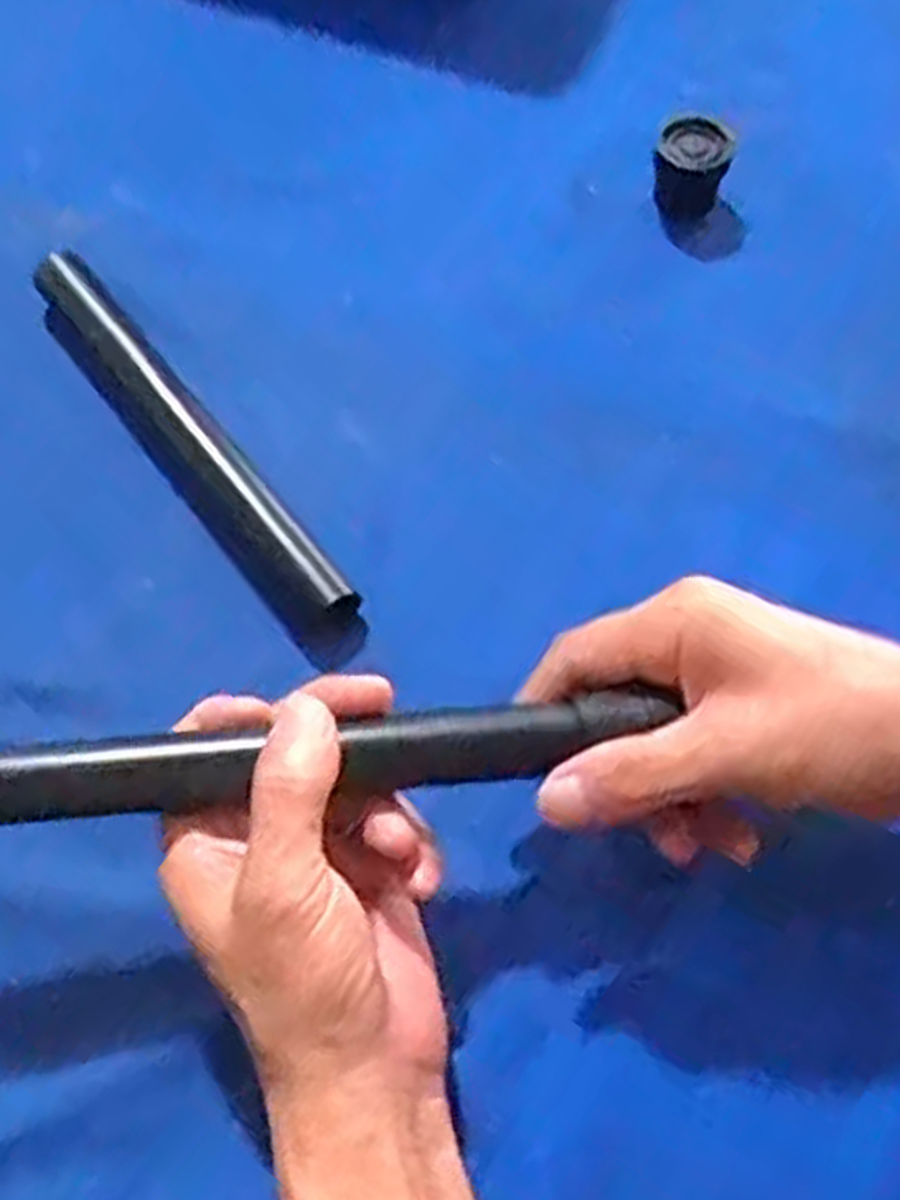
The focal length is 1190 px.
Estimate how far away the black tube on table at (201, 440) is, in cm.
50.7
